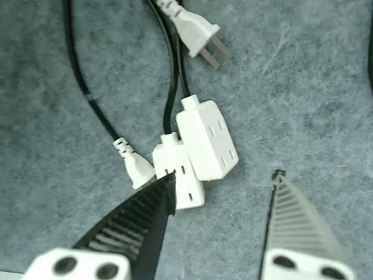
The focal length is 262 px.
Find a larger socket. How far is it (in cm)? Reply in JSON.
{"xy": [207, 140], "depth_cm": 16.4}
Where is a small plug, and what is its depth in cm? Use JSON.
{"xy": [135, 169], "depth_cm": 19.2}
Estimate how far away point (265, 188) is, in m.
0.203
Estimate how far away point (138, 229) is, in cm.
9.2
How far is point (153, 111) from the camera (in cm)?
19.3
